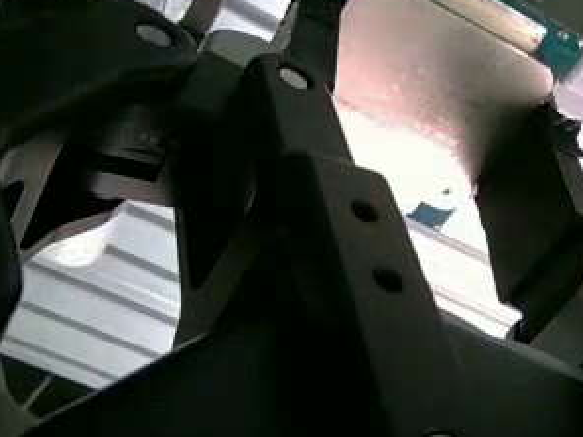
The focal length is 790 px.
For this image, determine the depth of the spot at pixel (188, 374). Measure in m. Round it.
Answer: 0.07 m
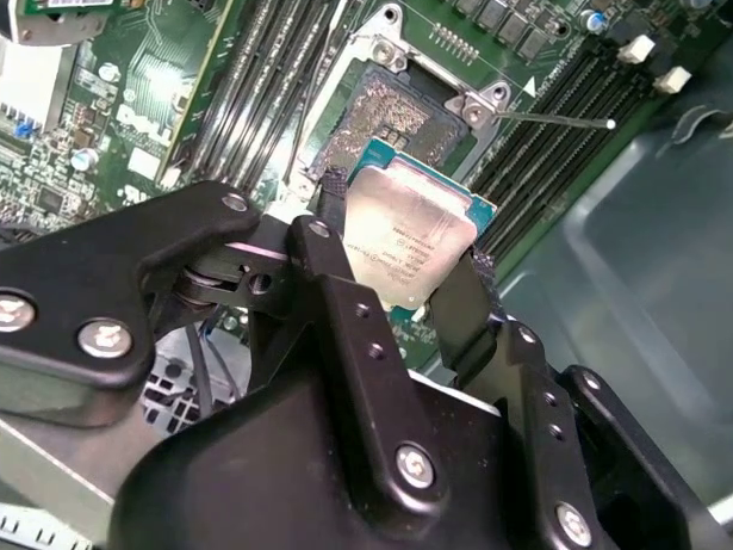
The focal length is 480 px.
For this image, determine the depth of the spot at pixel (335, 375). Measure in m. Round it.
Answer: 0.07 m
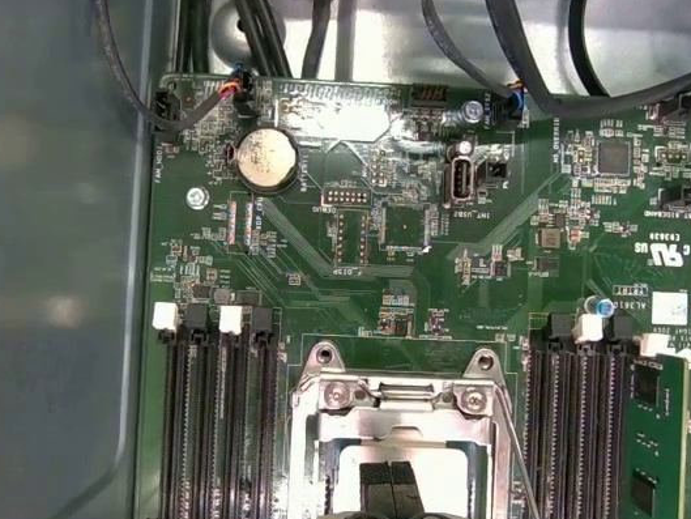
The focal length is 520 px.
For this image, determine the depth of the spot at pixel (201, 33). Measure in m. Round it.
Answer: 0.20 m
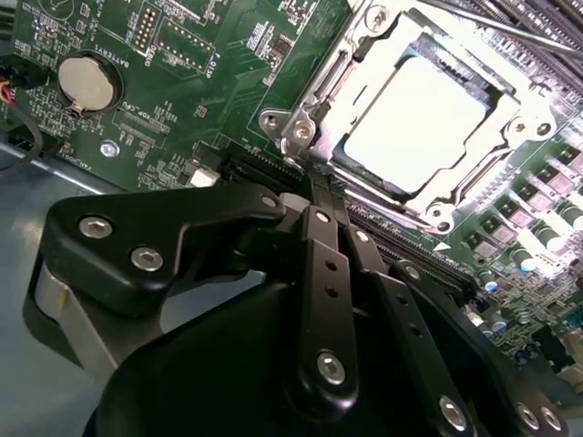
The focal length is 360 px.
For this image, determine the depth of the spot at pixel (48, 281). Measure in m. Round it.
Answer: 0.07 m
